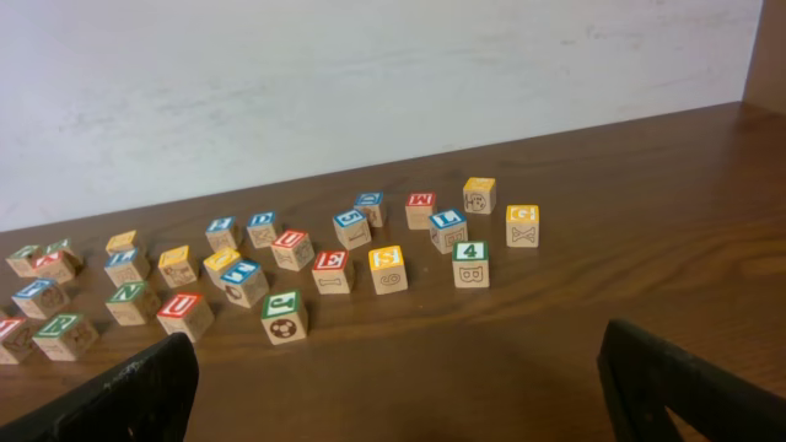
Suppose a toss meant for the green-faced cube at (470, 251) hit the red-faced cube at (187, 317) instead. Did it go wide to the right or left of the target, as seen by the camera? Left
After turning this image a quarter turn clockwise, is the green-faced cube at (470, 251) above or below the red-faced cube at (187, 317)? Below
